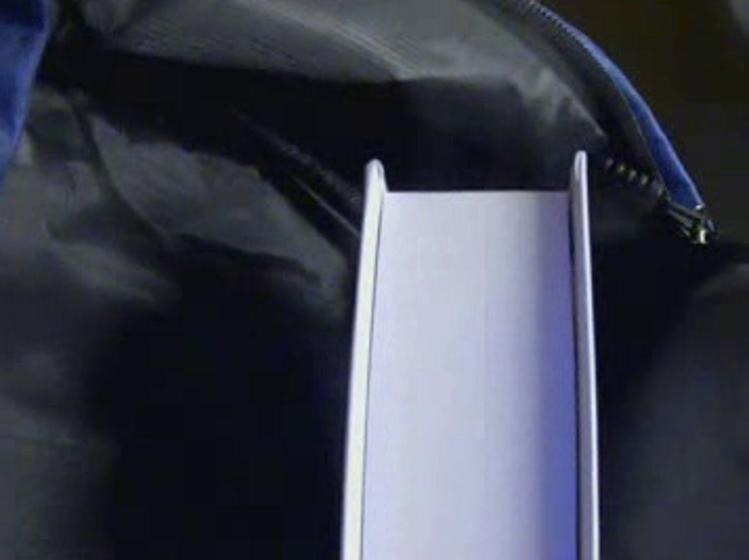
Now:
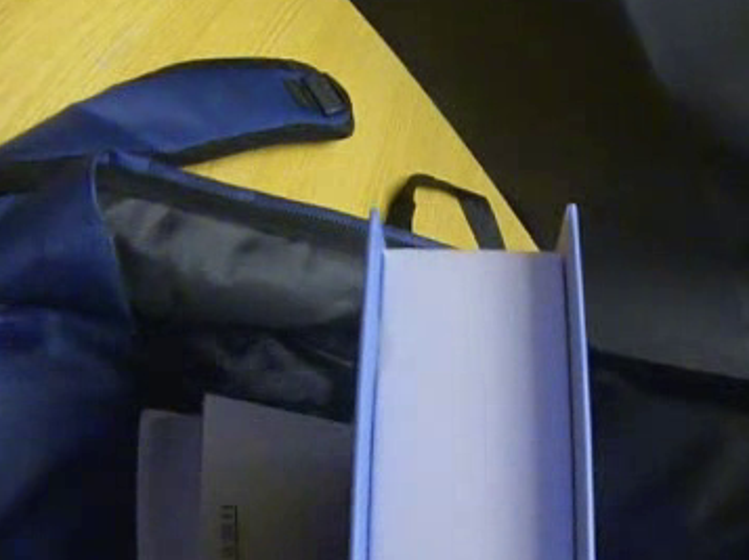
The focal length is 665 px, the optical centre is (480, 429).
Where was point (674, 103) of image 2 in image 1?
[745, 42]
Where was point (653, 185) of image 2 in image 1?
[704, 138]
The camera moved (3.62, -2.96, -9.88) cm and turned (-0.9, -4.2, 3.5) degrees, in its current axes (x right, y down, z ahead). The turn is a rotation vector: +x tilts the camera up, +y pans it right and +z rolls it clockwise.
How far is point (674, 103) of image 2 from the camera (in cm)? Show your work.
Match in image 1: (745, 42)
Lens distortion: too large to triangulate
Depth by eye: about 42.0 cm
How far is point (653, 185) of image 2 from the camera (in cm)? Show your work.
Match in image 1: (704, 138)
Lens distortion: too large to triangulate
Depth by eye: about 51.4 cm
